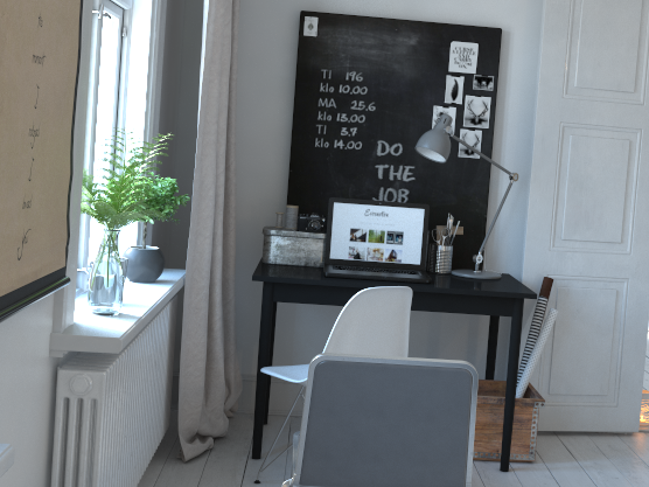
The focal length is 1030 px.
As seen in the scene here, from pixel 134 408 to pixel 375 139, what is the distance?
195 centimetres

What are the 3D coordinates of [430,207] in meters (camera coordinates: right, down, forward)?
(0.50, -0.17, 4.88)

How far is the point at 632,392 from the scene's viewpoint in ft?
16.2

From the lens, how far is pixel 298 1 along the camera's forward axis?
4.84 meters

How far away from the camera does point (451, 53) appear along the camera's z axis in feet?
15.8

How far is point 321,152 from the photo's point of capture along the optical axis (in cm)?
485

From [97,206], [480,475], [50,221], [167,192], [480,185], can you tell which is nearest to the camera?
[50,221]

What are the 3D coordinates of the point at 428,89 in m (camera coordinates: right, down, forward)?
(0.49, -0.72, 4.82)

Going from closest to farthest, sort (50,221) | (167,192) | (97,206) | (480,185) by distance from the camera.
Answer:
(50,221) → (97,206) → (167,192) → (480,185)

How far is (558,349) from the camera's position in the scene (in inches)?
191

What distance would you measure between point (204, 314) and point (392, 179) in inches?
47.0

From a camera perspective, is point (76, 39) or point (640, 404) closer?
point (76, 39)

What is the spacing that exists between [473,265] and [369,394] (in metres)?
2.40

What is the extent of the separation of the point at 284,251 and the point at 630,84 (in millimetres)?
1811

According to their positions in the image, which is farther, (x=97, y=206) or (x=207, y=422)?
(x=207, y=422)

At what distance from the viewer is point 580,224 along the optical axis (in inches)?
189

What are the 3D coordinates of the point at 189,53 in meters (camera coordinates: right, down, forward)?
(-0.62, -0.89, 4.86)

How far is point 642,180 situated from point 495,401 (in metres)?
1.33

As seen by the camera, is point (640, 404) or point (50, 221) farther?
point (640, 404)

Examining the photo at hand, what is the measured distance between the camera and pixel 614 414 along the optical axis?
195 inches

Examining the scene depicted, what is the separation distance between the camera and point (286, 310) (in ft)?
16.3

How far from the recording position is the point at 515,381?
168 inches

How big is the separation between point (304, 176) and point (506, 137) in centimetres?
98
